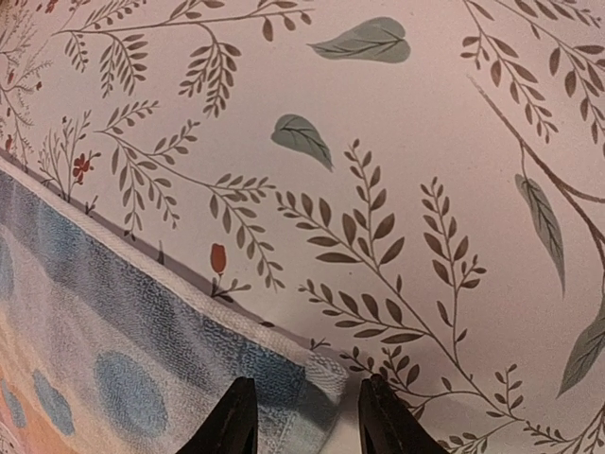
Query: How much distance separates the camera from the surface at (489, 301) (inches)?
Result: approx. 3.4 inches
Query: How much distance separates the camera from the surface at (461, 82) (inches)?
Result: approx. 3.4 inches
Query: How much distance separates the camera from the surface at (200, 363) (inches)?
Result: approx. 4.3 inches
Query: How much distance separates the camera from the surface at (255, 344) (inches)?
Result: approx. 4.0 inches
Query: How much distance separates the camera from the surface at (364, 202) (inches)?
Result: approx. 3.7 inches
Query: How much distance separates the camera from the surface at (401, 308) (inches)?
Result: approx. 3.6 inches
